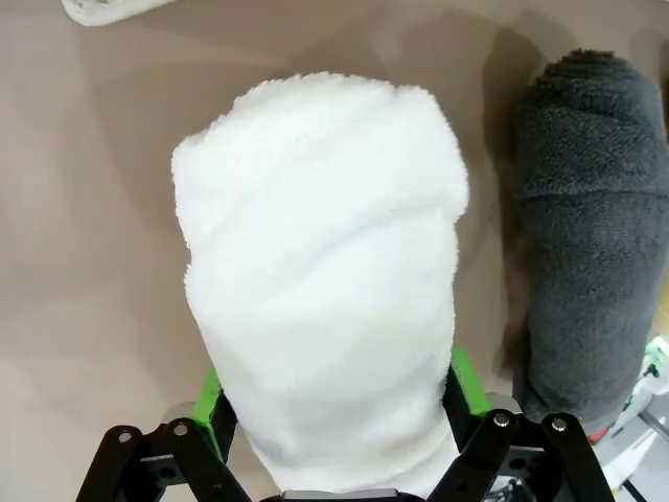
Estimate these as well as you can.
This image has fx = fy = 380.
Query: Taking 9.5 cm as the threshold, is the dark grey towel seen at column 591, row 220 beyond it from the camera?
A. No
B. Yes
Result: B. Yes
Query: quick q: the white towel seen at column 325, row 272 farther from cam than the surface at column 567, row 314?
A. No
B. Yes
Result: A. No
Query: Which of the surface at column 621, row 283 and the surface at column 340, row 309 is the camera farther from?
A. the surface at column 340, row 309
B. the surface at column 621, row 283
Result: B. the surface at column 621, row 283
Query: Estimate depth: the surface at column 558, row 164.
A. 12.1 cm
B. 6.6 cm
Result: A. 12.1 cm
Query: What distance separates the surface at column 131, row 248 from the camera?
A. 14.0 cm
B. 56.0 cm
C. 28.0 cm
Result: A. 14.0 cm
